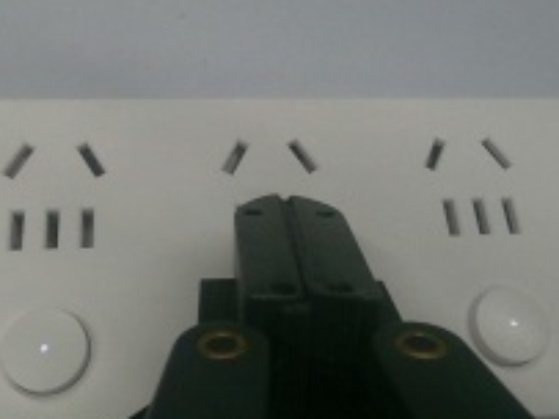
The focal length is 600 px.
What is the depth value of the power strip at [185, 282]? 4.2 inches
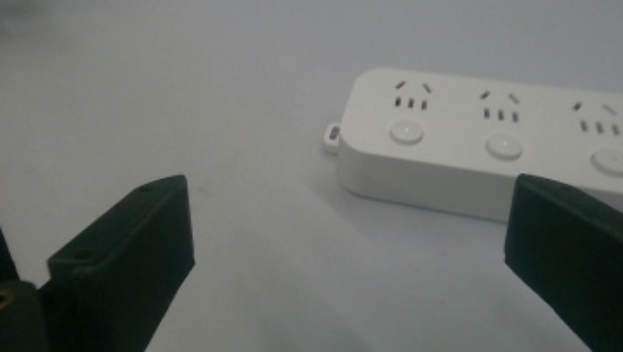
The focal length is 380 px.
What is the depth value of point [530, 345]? 5.5 inches
